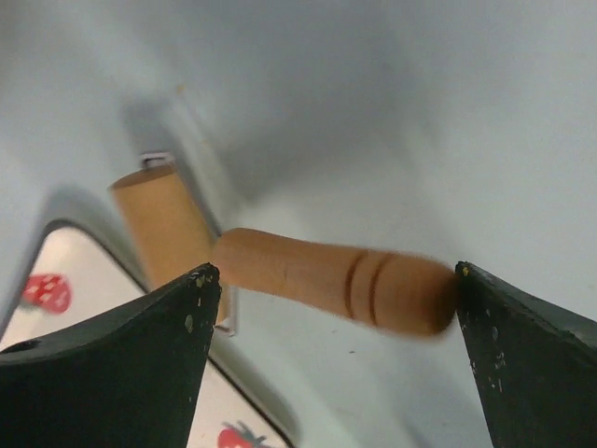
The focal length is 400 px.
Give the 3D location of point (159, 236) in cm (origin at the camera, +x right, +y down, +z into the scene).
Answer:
(-7.2, 0.7, 21.8)

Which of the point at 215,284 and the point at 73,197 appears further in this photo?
the point at 73,197

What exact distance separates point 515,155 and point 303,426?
0.780ft

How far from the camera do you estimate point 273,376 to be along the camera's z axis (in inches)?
11.11

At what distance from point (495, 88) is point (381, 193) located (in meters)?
0.065

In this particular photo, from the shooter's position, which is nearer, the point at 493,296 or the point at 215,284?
the point at 493,296

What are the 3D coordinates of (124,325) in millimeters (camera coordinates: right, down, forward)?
(-38, 22, 92)

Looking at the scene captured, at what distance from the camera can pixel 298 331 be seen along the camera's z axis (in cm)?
25.1

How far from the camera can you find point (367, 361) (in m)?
0.234

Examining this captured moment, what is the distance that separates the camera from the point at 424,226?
182mm

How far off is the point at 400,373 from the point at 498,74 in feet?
0.546

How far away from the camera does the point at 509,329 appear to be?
0.097 m

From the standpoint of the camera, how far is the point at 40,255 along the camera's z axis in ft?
1.096

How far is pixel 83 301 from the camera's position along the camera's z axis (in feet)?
1.163

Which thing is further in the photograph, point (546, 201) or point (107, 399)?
point (546, 201)

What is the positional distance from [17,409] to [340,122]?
0.151m

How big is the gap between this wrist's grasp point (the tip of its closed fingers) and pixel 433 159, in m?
0.065

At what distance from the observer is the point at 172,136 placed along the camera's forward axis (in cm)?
23.0

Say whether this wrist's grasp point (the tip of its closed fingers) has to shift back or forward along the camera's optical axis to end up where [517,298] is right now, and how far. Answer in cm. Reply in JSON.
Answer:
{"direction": "back", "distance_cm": 4.7}

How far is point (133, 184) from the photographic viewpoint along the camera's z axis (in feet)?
0.695

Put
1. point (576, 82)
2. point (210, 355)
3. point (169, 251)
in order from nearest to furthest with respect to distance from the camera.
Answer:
point (576, 82) → point (169, 251) → point (210, 355)

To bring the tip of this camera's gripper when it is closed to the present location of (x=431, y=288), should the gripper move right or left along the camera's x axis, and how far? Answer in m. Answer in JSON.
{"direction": "right", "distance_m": 0.028}

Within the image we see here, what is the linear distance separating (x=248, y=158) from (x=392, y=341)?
4.98 inches

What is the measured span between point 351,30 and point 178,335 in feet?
0.429

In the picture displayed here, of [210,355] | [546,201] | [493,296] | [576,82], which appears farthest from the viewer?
[210,355]

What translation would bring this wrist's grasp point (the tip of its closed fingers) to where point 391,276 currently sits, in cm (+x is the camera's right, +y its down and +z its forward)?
(1.6, -0.1, -2.2)

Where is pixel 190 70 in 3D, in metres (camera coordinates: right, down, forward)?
(-0.053, -0.077, 0.206)
